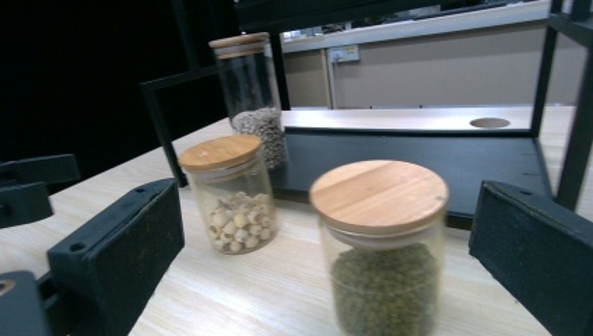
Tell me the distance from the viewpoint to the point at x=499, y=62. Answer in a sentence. The point at x=499, y=62 appears at a camera distance of 159.1 cm.
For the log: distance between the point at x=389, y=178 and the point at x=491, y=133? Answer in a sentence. The point at x=389, y=178 and the point at x=491, y=133 sit about 32.6 cm from each other.
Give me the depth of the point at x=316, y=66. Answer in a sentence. The depth of the point at x=316, y=66 is 213.3 cm.
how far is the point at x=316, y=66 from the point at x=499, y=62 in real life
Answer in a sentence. The 3D distance between the point at x=499, y=62 and the point at x=316, y=66 comes to 108.8 cm.
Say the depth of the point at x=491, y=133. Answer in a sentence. In camera coordinates, the point at x=491, y=133 has a depth of 42.7 cm.
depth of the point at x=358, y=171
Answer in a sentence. The camera is separated from the point at x=358, y=171 by 20.5 cm.
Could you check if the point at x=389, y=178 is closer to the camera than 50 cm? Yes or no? yes
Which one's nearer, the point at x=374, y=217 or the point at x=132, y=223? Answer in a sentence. Weighing the point at x=374, y=217 against the point at x=132, y=223 for camera distance, the nearer is the point at x=132, y=223.
